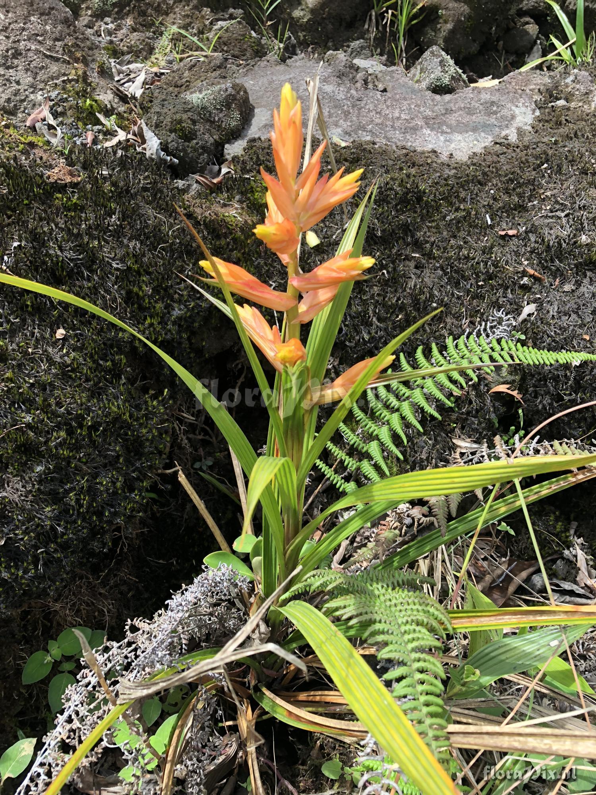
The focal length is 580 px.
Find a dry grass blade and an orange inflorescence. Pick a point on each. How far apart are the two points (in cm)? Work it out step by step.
Dry grass blade: at (201, 671), depth ≈ 26.2 cm
Orange inflorescence: at (284, 241), depth ≈ 31.0 cm
Gap across the image ≈ 20.9 cm
Depth gap = 31.0 - 26.2 = 4.8 cm
Total distance = √(gap across the image² + depth gap²) = √(20.9² + 4.8²) = 21.4 cm
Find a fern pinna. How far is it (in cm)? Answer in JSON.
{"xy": [396, 636], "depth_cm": 29.1}
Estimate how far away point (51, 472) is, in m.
0.427
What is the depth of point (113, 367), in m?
0.463
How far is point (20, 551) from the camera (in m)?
0.418
